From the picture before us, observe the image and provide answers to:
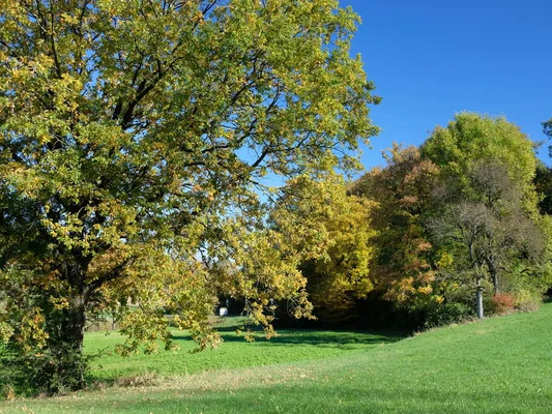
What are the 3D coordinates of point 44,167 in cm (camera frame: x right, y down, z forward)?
(-522, -90, 1072)

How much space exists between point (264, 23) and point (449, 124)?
33.3m

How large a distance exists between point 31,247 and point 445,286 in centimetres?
2858

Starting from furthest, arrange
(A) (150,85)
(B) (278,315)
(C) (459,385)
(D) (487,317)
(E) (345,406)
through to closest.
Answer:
(B) (278,315) → (D) (487,317) → (A) (150,85) → (C) (459,385) → (E) (345,406)

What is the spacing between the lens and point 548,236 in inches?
1486

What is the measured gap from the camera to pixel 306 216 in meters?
15.1

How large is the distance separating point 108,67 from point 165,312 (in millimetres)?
6811

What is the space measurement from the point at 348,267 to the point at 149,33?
122 ft

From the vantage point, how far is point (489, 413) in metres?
7.52

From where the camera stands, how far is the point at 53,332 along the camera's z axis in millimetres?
15095

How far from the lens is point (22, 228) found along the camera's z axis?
12.6m

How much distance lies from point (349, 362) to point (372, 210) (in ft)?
68.6

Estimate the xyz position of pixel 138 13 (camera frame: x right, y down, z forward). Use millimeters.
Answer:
(-3587, -5033, 12373)

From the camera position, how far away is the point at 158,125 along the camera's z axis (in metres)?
12.5

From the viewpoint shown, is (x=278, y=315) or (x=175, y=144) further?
(x=278, y=315)

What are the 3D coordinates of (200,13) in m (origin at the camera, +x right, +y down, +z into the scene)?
(-1.97, -5.04, 12.36)

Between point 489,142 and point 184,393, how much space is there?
34.9 metres

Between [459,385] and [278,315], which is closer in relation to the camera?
[459,385]

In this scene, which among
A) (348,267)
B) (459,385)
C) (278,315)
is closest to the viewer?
(459,385)

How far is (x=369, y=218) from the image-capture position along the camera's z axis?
43.7 meters

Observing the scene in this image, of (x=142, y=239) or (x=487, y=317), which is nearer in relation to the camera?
(x=142, y=239)

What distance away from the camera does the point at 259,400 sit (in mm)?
9473

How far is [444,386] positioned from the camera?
11062mm
